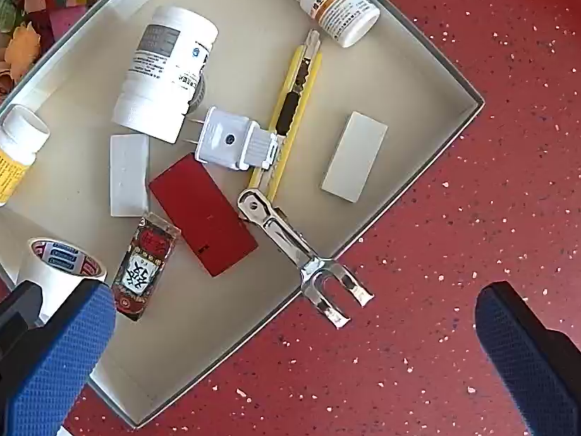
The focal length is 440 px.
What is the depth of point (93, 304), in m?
0.098
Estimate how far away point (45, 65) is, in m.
0.240
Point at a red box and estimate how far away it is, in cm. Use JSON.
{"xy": [204, 215], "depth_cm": 24.7}
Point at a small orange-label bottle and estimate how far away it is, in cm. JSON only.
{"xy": [332, 1], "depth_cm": 23.9}
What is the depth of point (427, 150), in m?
0.254
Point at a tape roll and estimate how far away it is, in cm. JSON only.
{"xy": [55, 264], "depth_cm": 21.7}
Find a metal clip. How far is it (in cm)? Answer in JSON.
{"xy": [303, 253], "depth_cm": 21.5}
